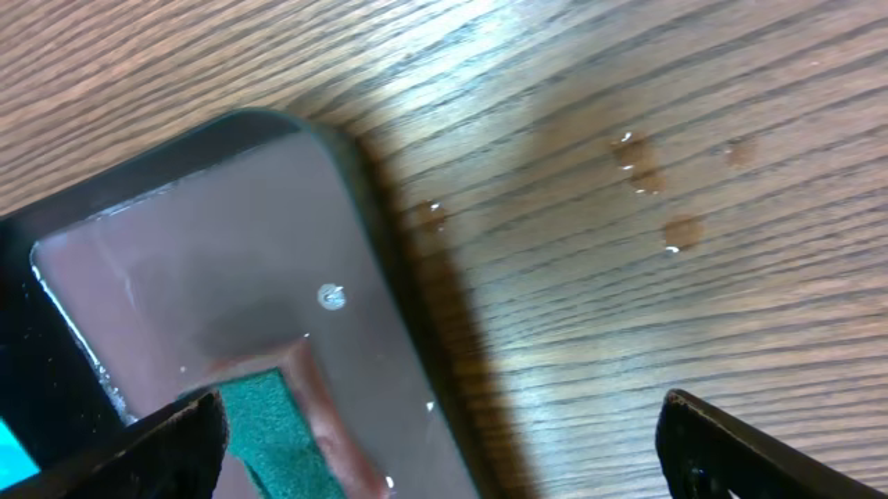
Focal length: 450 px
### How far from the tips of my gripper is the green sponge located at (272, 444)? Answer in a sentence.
Right now, the green sponge located at (272, 444) is 127 mm from the gripper tips.

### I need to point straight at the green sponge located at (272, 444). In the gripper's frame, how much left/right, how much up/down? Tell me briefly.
Go 71 mm to the left and 83 mm down.

